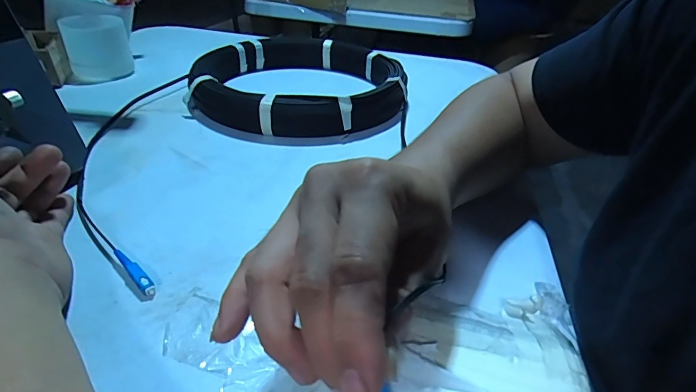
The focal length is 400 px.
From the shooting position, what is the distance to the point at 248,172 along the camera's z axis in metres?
0.40

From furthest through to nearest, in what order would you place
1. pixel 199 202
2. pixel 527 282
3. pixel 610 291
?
pixel 199 202 > pixel 527 282 > pixel 610 291

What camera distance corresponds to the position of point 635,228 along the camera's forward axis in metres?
0.21

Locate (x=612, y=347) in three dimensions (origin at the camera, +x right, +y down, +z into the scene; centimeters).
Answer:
(13.5, 7.7, 20.3)

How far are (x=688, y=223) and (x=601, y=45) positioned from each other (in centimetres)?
15.4

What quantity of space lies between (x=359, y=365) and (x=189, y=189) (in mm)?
291

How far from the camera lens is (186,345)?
237 mm

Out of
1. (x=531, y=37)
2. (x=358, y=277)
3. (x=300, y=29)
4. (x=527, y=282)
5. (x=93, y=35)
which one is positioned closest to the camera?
(x=358, y=277)

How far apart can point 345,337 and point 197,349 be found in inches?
5.40

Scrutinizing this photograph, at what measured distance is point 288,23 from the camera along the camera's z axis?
1194 millimetres

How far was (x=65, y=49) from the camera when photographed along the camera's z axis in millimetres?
537

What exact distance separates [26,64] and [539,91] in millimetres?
416

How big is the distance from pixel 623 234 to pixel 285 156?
12.48 inches

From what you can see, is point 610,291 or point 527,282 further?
point 527,282

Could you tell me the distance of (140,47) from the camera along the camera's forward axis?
67.1 cm

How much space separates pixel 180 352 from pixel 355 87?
51.7cm

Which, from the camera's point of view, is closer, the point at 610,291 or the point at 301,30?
the point at 610,291

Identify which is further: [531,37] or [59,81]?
[531,37]

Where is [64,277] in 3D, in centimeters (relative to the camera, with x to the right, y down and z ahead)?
(-17.4, 5.0, 24.5)

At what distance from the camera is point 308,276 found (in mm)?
158

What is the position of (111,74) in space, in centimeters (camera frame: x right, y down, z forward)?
(-33.8, -17.4, 56.9)

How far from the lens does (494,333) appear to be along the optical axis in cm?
22.1

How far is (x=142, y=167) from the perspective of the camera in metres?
0.40
